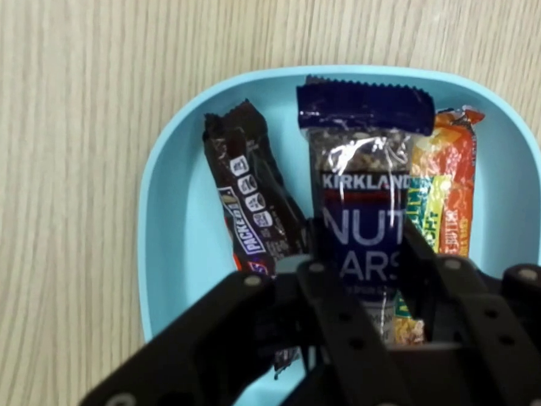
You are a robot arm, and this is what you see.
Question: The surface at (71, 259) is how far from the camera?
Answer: Roughly 23.1 cm.

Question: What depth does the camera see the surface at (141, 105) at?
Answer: Roughly 21.6 cm.

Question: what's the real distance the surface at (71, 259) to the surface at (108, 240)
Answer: Roughly 2.2 cm.

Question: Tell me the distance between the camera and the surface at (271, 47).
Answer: Roughly 21.1 cm.

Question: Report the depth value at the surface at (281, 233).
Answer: Roughly 19.6 cm.

